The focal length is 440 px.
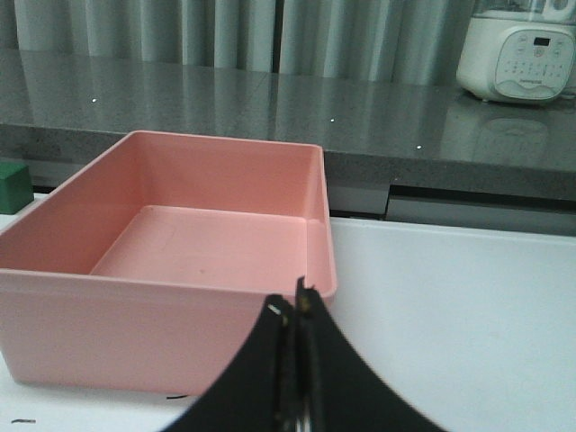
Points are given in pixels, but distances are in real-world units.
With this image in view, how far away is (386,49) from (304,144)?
2.257 feet

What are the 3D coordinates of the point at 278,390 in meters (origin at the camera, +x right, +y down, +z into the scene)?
(-0.001, 0.030, 0.072)

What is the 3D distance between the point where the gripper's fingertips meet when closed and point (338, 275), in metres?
0.373

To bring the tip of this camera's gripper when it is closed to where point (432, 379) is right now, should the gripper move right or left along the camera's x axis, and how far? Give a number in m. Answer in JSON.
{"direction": "right", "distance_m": 0.115}

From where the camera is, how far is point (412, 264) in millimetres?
516

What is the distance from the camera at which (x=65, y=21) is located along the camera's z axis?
1156 mm

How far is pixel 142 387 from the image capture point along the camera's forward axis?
323mm

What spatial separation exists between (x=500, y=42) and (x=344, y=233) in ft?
1.894

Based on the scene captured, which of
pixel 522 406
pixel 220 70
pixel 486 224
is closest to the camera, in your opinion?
pixel 522 406

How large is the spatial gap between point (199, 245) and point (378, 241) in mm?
220

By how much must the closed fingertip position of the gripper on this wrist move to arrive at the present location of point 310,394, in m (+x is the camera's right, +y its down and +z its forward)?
(0.001, -0.001, -0.044)

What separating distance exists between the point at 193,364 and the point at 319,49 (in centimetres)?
98.4

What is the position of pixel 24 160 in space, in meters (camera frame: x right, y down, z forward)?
(-0.344, -0.059, 0.591)

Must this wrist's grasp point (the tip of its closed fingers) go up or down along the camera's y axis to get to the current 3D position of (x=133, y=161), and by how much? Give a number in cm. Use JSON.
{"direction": "up", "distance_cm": 8.6}

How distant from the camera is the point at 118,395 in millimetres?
324

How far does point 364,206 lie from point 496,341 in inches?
9.99

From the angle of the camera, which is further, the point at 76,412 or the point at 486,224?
the point at 486,224

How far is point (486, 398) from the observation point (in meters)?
0.346

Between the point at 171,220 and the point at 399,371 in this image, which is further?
the point at 171,220

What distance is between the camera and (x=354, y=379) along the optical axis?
0.242ft

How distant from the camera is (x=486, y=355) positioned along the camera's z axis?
15.28 inches

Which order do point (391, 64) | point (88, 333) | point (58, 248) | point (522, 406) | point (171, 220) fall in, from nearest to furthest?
1. point (88, 333)
2. point (522, 406)
3. point (58, 248)
4. point (171, 220)
5. point (391, 64)

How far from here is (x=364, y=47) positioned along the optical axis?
1.138 meters

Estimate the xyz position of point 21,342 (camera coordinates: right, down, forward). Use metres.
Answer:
(-0.180, 0.094, 0.306)

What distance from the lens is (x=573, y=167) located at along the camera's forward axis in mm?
581

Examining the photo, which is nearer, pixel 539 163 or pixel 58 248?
pixel 58 248

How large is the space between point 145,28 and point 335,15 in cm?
47.0
